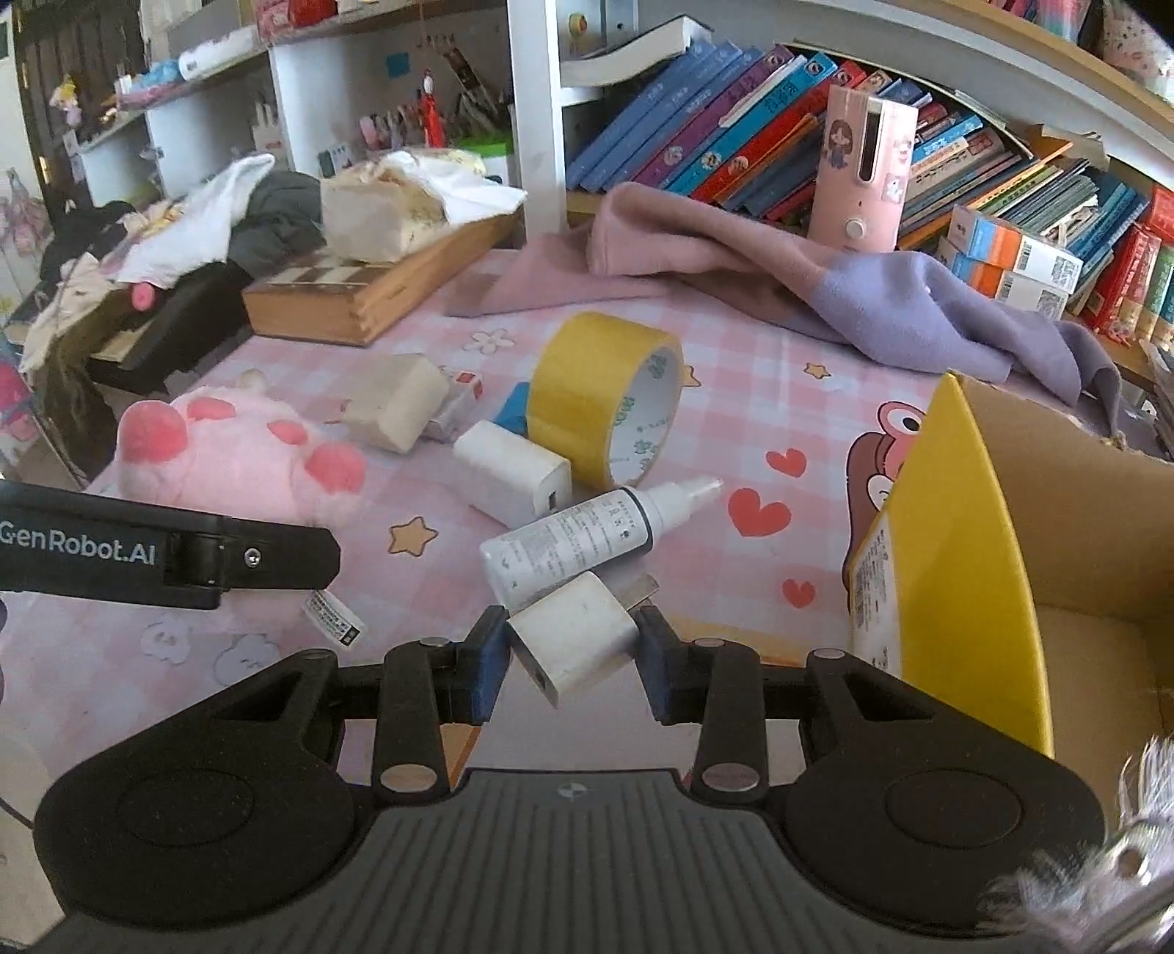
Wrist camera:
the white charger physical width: 28 mm.
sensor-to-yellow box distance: 124 mm.
